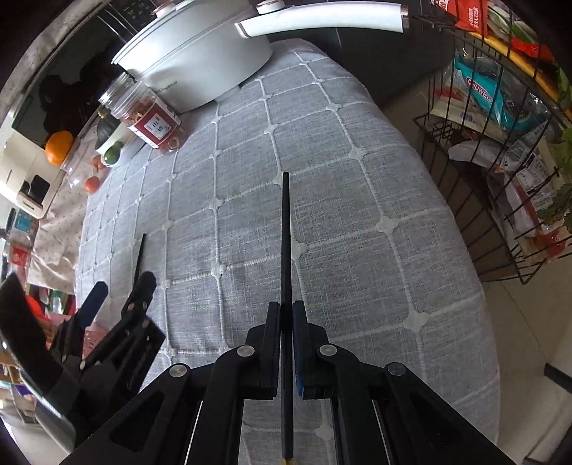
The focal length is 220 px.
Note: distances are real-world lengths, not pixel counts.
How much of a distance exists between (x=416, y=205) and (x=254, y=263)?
0.442 feet

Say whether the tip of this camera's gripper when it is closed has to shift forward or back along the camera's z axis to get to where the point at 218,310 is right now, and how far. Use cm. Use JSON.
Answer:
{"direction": "forward", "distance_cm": 4.5}

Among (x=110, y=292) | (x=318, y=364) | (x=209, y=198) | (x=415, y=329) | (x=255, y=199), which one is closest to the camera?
(x=318, y=364)

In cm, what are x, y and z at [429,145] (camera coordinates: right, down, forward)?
(22.6, -17.1, 26.9)

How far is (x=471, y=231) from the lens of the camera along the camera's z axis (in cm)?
26.7

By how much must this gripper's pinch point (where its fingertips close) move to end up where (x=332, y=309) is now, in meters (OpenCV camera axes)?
(0.029, 0.003, 0.015)

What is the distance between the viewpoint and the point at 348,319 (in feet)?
0.46

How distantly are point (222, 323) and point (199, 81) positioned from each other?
30.5cm

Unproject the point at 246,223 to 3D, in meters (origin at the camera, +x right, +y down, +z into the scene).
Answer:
(-0.036, -0.025, 0.188)

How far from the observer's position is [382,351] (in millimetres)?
124

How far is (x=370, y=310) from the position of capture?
13.5 centimetres

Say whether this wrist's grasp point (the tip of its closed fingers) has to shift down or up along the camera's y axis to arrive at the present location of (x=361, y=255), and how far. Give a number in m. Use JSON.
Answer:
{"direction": "up", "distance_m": 0.034}

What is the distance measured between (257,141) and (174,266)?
6.17 inches

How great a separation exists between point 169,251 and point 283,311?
166 mm

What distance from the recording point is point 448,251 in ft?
0.41

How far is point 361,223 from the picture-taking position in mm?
154

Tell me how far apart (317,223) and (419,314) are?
9.9 cm

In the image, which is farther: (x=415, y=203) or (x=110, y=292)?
(x=110, y=292)

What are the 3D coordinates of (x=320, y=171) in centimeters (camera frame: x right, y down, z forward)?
(2.8, -6.8, 17.7)

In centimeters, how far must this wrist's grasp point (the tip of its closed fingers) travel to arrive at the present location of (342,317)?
3.8

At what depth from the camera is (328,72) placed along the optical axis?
8.39 inches

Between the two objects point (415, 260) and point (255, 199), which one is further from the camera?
point (255, 199)

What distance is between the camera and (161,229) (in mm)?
228

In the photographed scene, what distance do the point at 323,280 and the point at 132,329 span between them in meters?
0.14

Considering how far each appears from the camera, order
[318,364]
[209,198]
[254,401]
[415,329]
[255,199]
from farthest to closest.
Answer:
[209,198] → [255,199] → [254,401] → [415,329] → [318,364]

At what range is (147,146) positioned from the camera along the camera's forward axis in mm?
307

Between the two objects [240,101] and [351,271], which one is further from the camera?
[240,101]
